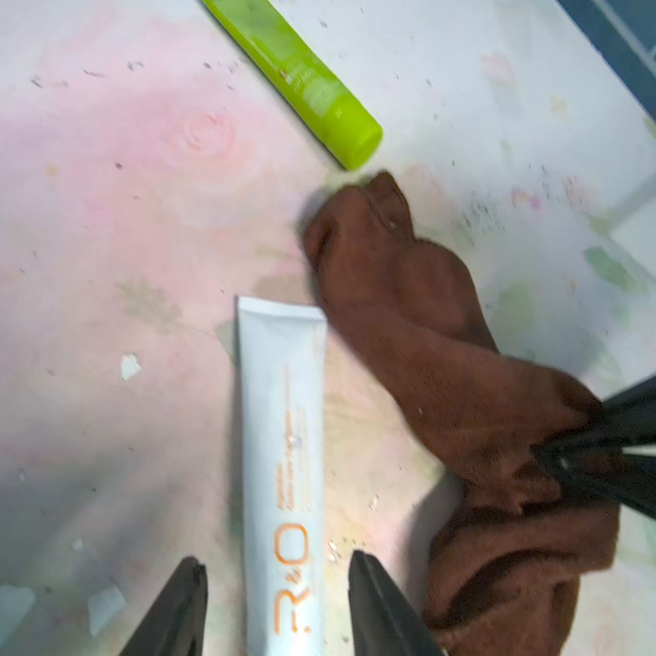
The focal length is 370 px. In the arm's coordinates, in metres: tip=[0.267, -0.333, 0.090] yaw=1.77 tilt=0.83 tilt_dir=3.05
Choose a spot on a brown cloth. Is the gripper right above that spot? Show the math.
Brown cloth: pixel (482, 404)
Spot straight below the gripper: (229, 517)
Gap right in the picture ≈ 0.110 m
Gap up in the picture ≈ 0.045 m
Picture right, in the arm's axes = (cos(yaw), sin(yaw)) = (cos(1.77), sin(1.77)) = (-0.198, 0.980)
Picture up, in the arm's axes = (-sin(yaw), cos(yaw)) = (-0.980, -0.198)
Move = gap right · picture right + gap up · picture up = 0.110 · (-0.198, 0.980) + 0.045 · (-0.980, -0.198) = (-0.066, 0.099) m
Goal = tip + move = (0.267, -0.333) + (-0.066, 0.099) = (0.201, -0.234) m
Distance to move = √((-0.066)² + 0.099²) = 0.119 m
Lined up (within 0.02 m)? 0.119 ≥ 0.02, so no
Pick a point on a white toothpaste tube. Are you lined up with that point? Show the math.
White toothpaste tube: pixel (282, 333)
Spot straight below the gripper: (229, 517)
Gap right in the picture ≈ 0.023 m
Gap up in the picture ≈ 0.081 m
Picture right, in the arm's axes = (cos(yaw), sin(yaw)) = (cos(1.77), sin(1.77)) = (-0.198, 0.980)
Picture up, in the arm's axes = (-sin(yaw), cos(yaw)) = (-0.980, -0.198)
Move = gap right · picture right + gap up · picture up = 0.023 · (-0.198, 0.980) + 0.081 · (-0.980, -0.198) = (-0.084, 0.007) m
Goal = tip + move = (0.267, -0.333) + (-0.084, 0.007) = (0.183, -0.326) m
Distance to move = √((-0.084)² + 0.007²) = 0.084 m
Lined up (within 0.02 m)? 0.084 ≥ 0.02, so no
